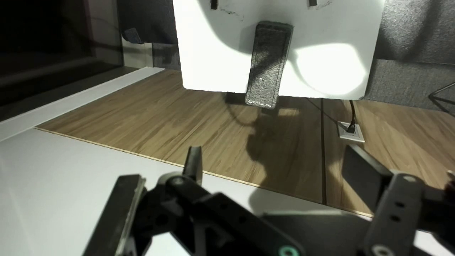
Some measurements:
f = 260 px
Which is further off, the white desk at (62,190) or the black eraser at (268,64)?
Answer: The white desk
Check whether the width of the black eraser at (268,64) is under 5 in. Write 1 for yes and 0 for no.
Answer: 1
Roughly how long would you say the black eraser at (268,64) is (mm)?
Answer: 128 mm
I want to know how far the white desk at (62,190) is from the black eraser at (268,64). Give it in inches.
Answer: 21.6 in
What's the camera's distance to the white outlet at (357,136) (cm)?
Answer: 92.4 cm
